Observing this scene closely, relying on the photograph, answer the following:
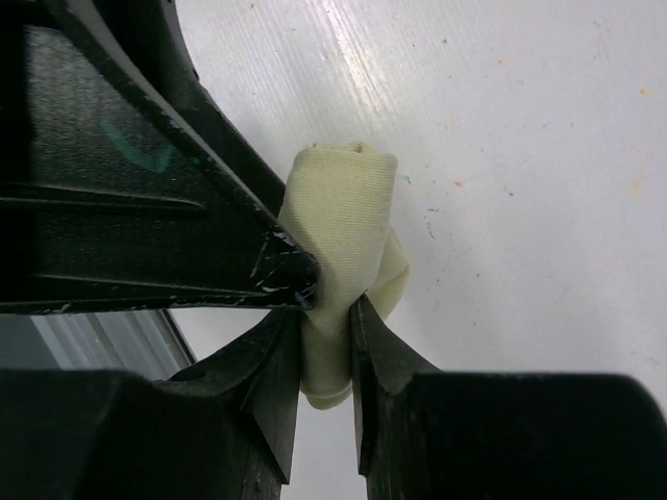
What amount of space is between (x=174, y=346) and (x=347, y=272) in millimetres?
267

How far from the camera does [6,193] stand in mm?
88

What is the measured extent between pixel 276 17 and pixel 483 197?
20.3cm

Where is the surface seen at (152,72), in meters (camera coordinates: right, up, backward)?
(-0.069, 0.064, -0.147)

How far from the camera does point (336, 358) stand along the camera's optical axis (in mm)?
128

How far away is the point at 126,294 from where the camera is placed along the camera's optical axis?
0.322 ft

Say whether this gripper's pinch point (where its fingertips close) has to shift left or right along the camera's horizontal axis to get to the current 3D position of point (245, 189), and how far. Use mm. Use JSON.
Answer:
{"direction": "left", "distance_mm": 18}

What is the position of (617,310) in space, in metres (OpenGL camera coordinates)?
(0.221, -0.050, -0.325)

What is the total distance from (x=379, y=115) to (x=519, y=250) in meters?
0.15

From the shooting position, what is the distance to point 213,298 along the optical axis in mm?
103

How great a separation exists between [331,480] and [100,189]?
33.8 centimetres

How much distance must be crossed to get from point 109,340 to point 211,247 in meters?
0.29

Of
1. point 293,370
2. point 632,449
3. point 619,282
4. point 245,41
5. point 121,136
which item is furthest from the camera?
point 619,282

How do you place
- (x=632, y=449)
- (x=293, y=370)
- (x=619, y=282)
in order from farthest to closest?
(x=619, y=282)
(x=293, y=370)
(x=632, y=449)

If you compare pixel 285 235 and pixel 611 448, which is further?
pixel 285 235

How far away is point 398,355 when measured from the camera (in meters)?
0.09

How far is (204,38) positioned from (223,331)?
0.738ft

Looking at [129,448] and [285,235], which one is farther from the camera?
[285,235]

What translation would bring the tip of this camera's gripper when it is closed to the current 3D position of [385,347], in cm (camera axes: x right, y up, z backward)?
(1.5, -0.4, 5.7)

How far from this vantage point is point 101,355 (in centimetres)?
33.2

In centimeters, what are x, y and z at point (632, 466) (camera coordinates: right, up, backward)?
(2.1, -1.6, -2.9)

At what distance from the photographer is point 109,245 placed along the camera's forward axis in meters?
0.10

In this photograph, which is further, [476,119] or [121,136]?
[476,119]

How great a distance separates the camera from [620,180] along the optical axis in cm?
31.0

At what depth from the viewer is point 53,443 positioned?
0.101 ft

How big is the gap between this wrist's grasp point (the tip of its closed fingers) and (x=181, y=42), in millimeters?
115

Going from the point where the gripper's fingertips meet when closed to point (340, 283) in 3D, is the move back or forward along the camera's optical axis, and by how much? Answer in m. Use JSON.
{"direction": "back", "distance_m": 0.031}
